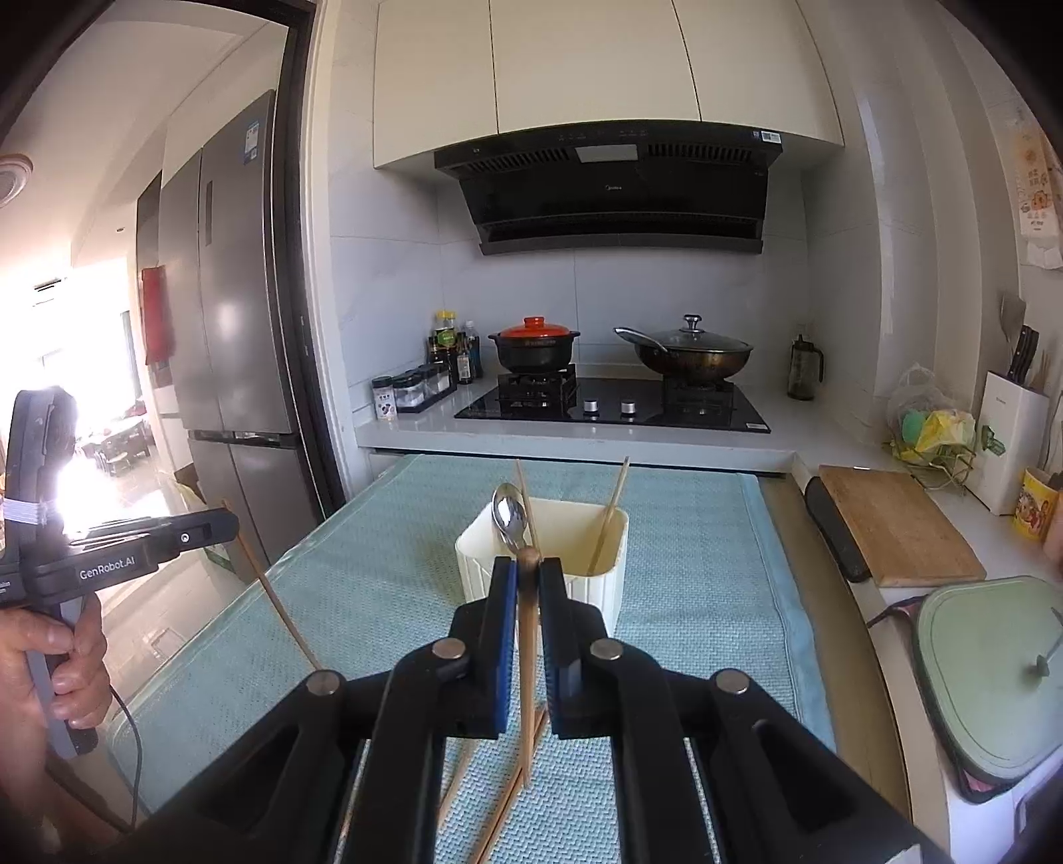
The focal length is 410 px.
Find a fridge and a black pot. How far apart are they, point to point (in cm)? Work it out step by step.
Fridge: pixel (256, 457), depth: about 109.4 cm
Black pot: pixel (518, 352), depth: about 103.1 cm
Offset across the image: about 87.5 cm
Depth offset = 109.4 - 103.1 = 6.3 cm
Total distance = sqrt(offset across the image^2 + depth offset^2) = sqrt(87.5^2 + 6.3^2) = 87.7 cm
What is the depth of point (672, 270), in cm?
112.0
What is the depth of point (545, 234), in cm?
110.6
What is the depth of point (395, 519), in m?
0.69
